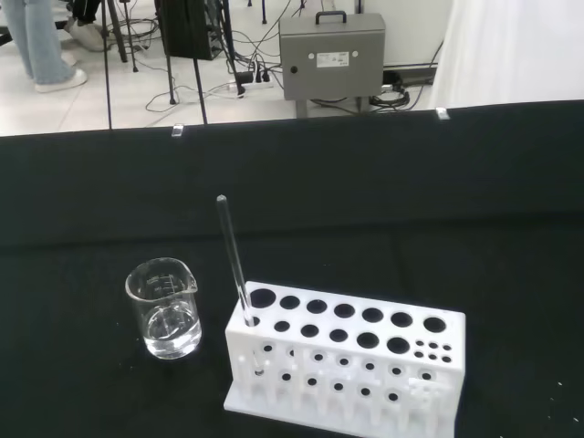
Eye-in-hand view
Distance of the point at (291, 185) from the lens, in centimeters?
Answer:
Approximately 89 cm
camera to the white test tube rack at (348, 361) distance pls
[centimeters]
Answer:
Approximately 55 cm
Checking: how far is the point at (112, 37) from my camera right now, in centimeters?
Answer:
Approximately 347 cm
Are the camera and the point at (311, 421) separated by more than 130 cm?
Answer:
No
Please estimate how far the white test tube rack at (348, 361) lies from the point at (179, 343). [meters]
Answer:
Approximately 0.20 m
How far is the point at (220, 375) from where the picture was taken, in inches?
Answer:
Approximately 24 in
